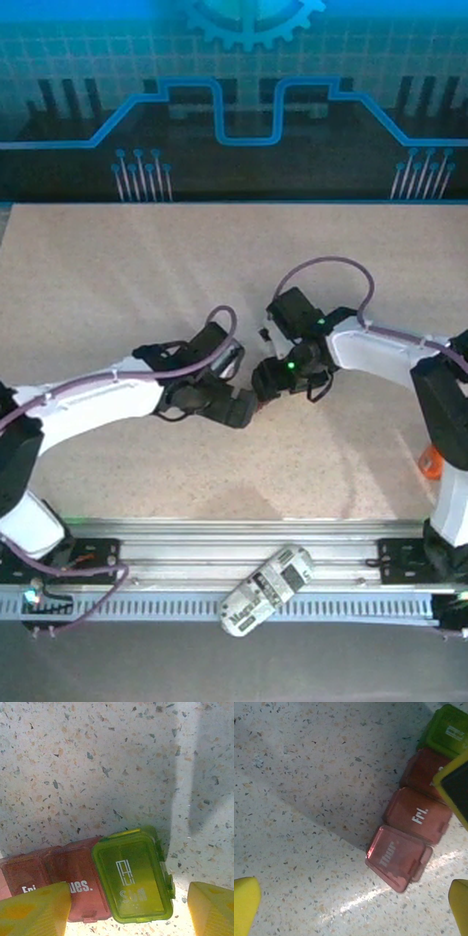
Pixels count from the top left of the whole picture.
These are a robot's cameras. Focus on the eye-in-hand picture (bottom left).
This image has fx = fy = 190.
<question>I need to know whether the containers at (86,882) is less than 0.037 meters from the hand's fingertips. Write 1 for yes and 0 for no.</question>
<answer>1</answer>
